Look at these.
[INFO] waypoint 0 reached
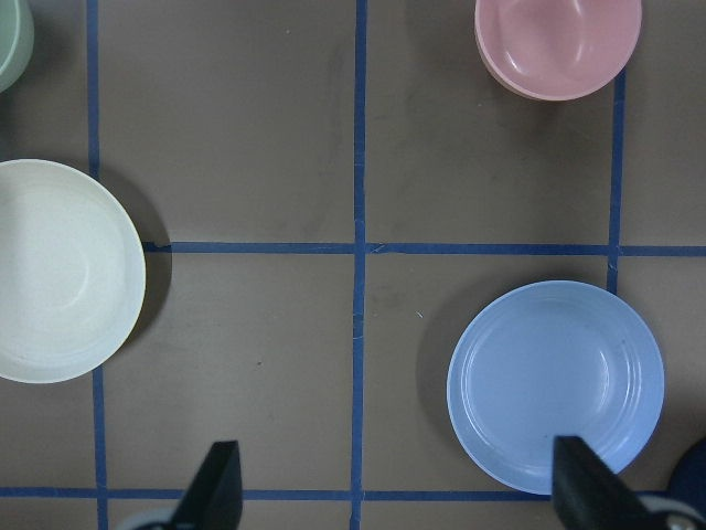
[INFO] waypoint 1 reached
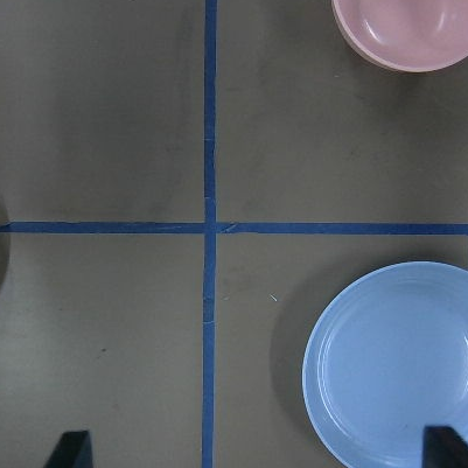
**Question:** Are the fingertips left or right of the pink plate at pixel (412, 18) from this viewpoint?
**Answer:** Left.

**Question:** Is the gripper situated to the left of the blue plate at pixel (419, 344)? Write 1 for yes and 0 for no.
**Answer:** 1

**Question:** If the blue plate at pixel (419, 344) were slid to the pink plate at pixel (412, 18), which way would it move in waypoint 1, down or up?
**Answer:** Up.

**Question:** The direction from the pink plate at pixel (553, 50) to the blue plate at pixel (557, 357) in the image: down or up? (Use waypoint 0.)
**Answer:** Down.

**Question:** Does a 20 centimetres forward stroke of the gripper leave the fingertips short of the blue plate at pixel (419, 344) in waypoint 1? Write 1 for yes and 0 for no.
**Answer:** 1

